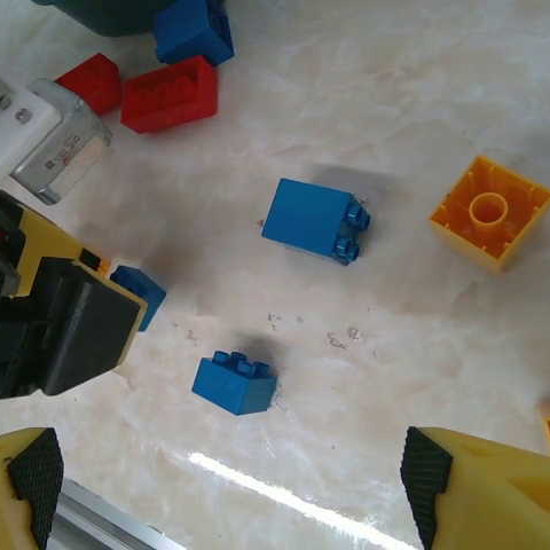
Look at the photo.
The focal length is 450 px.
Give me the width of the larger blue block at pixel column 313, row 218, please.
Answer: 3.1 cm
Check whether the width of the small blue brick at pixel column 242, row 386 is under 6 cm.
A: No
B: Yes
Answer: B
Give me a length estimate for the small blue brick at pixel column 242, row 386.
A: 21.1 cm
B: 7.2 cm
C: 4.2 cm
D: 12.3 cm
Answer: C
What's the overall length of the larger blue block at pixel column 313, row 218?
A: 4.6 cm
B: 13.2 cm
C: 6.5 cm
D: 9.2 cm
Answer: A
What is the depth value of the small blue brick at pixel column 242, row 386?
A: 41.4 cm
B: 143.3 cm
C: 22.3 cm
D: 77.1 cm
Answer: C
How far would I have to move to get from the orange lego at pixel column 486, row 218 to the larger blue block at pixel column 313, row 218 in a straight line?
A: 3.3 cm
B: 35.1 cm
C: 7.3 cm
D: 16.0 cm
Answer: C
